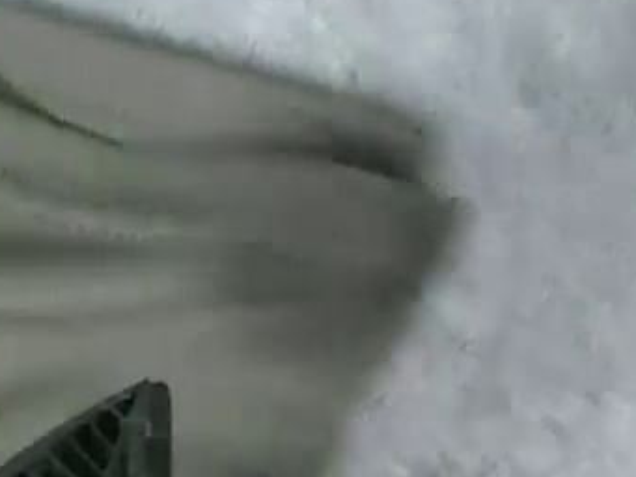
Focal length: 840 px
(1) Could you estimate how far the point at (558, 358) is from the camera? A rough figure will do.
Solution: roughly 18 cm
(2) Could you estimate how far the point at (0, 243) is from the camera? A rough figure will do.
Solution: roughly 15 cm
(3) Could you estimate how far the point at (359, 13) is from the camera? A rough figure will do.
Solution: roughly 16 cm
